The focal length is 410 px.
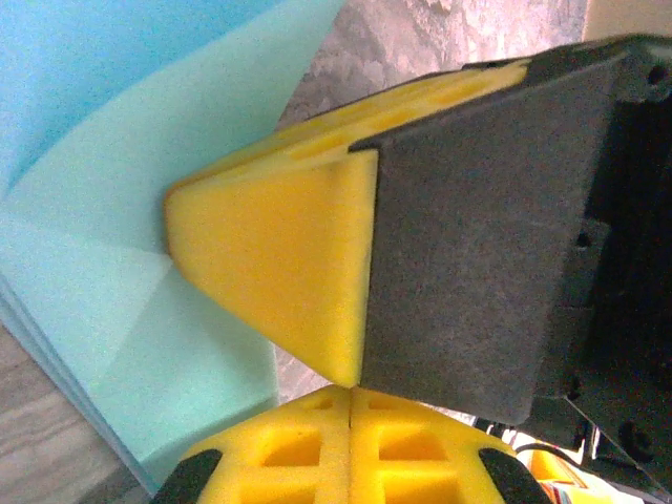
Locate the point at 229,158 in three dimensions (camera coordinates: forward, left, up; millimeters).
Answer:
(78, 21, 18)

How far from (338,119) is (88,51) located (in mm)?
41

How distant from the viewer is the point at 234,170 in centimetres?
6.5

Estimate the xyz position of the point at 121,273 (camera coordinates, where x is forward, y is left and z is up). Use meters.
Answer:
(0.069, 0.037, -0.004)

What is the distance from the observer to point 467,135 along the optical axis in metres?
0.05

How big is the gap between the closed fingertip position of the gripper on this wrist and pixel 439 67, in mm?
136

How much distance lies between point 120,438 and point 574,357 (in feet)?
0.28

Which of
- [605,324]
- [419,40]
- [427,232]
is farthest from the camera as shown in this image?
[419,40]

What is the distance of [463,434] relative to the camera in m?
0.07

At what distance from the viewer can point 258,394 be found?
103mm

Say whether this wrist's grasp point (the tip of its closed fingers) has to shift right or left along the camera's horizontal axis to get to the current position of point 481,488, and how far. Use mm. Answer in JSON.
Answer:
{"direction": "right", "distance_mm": 17}

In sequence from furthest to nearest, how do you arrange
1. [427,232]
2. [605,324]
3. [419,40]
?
[419,40] > [605,324] > [427,232]

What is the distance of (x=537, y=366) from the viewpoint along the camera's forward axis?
2.62 inches

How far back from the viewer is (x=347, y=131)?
0.06m

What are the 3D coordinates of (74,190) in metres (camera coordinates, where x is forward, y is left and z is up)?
(0.061, 0.040, 0.009)

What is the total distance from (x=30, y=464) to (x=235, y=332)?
0.04 m

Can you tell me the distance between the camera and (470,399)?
0.216 ft

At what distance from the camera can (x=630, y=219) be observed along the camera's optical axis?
0.07m

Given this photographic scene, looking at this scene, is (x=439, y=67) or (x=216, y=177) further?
(x=439, y=67)

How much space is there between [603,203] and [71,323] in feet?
0.30

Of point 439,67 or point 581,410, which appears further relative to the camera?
point 439,67

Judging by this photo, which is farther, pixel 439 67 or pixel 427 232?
pixel 439 67

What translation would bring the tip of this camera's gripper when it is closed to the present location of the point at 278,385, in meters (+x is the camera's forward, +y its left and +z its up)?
(0.017, 0.018, -0.001)

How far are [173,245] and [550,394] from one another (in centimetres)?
7.5

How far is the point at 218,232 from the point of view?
6.3cm

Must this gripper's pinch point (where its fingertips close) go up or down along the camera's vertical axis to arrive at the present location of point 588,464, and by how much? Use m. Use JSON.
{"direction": "down", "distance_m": 0.132}

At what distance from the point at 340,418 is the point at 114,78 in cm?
6.7
